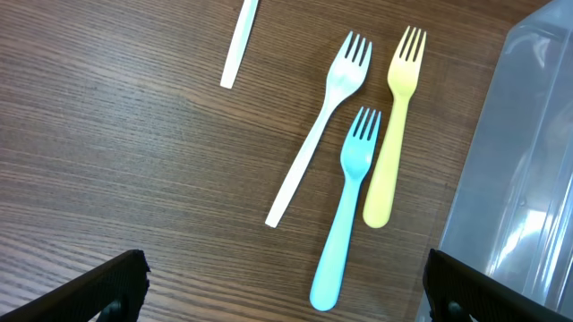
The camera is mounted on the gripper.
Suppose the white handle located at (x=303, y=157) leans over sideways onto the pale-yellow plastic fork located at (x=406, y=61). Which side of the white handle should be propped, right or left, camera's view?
right
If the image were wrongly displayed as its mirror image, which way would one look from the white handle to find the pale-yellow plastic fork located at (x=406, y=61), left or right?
left
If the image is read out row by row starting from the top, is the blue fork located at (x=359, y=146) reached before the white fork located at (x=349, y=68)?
no
